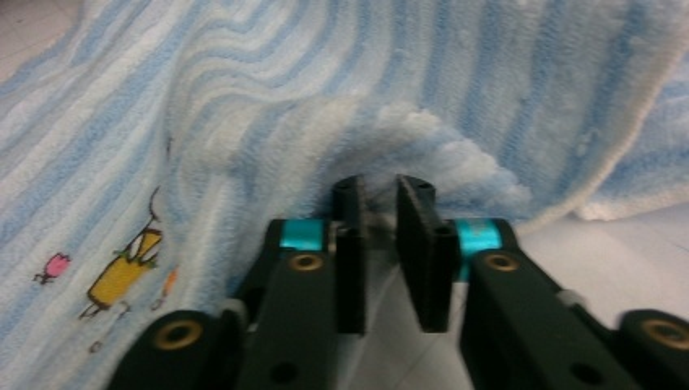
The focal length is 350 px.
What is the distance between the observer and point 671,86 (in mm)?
140

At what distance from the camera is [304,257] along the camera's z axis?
0.07 meters

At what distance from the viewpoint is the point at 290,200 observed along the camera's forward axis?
99mm
